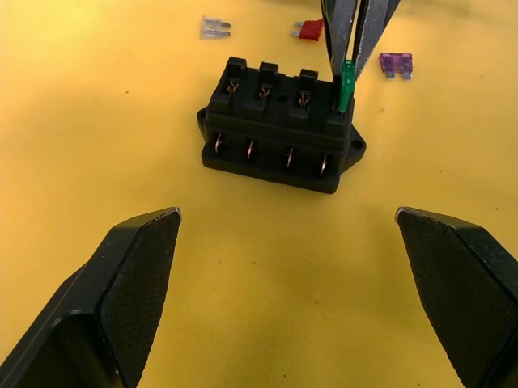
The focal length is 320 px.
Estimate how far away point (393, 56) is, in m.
0.195
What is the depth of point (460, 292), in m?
0.071
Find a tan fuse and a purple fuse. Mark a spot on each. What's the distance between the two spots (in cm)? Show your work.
Tan fuse: at (214, 27), depth ≈ 21.2 cm
Purple fuse: at (396, 64), depth ≈ 19.3 cm
Offset in the image plane ≈ 11.7 cm
Depth offset = 21.2 − 19.3 = 1.9 cm
Straight-line distance = √(offset in the image plane² + depth offset²) = √(11.7² + 1.9²) = 11.9 cm
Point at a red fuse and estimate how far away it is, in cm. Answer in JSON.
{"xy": [309, 30], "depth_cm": 20.8}
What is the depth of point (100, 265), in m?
0.064
